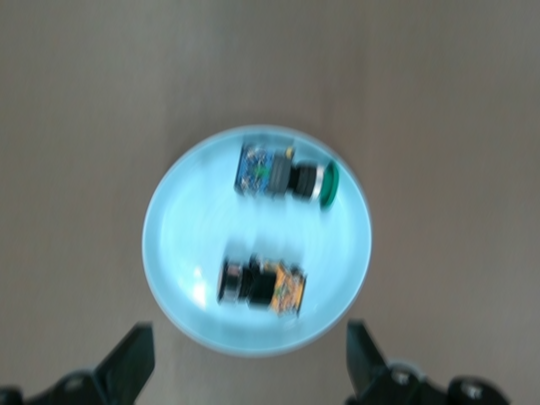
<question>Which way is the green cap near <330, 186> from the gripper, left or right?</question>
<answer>right</answer>
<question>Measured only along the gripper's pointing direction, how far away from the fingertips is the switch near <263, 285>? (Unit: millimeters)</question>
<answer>87</answer>
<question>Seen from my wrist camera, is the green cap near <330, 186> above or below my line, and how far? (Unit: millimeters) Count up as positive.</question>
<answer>70</answer>
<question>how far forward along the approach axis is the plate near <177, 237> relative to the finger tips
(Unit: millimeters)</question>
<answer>106</answer>
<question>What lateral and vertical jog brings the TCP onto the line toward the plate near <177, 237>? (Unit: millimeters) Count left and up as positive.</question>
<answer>(68, 27)</answer>
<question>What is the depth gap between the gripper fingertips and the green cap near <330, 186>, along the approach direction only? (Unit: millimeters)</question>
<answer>99</answer>
